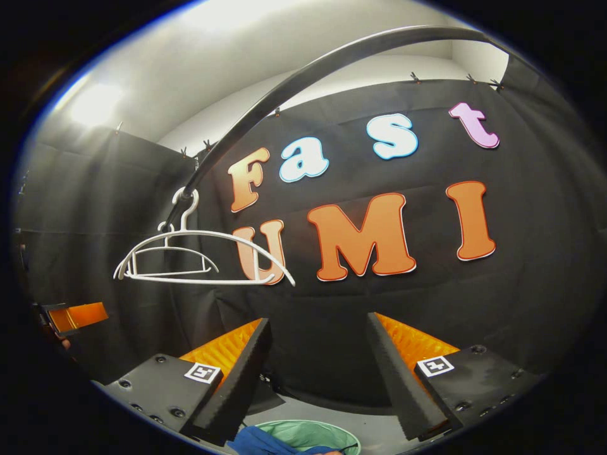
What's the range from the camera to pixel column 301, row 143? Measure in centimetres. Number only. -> 87.6
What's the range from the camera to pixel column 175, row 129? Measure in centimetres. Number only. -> 204.4
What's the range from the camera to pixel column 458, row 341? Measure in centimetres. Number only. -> 46.3
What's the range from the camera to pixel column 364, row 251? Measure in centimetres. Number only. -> 69.2
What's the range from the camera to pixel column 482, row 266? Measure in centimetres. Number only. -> 47.8
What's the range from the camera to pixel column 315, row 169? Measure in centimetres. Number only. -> 81.8
